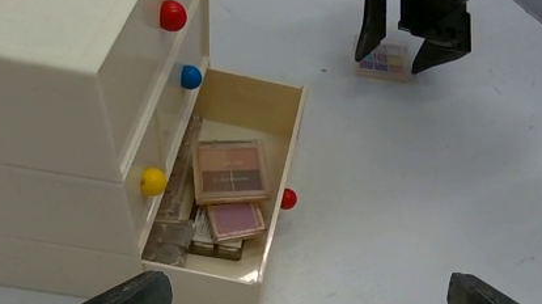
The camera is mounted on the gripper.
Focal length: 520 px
Is the fingertip distance to the blue knob at x=190, y=76 shorter than 0.7 m? (Y/N)
Y.

Range to the red knob at x=172, y=13, in metres?
0.324 m.

how much left or right till im lined up with the red knob at x=172, y=13
(in metres)
0.094 m to the left.

